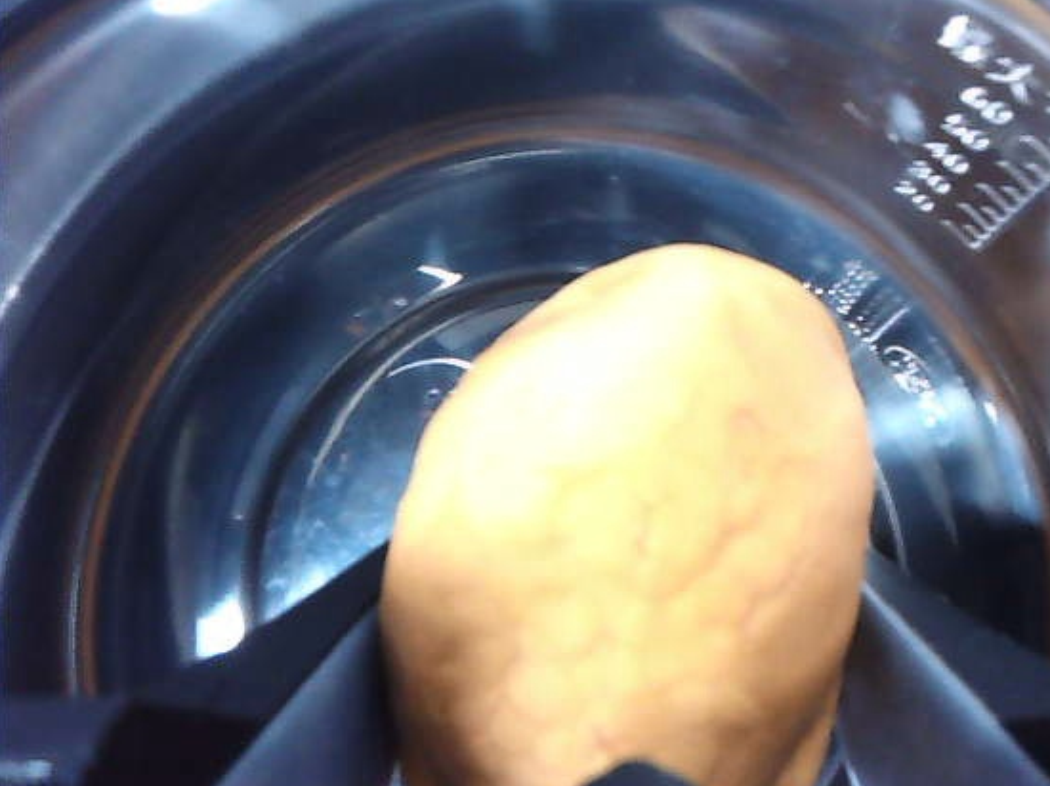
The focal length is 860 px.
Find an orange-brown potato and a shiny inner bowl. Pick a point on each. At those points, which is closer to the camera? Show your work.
Orange-brown potato: pixel (636, 531), depth ≈ 10.4 cm
Shiny inner bowl: pixel (285, 399), depth ≈ 17.9 cm
Compare the depths: 10.4 < 17.9
Closer: orange-brown potato
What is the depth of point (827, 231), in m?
0.160
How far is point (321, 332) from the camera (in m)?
0.177
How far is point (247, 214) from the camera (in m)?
0.155
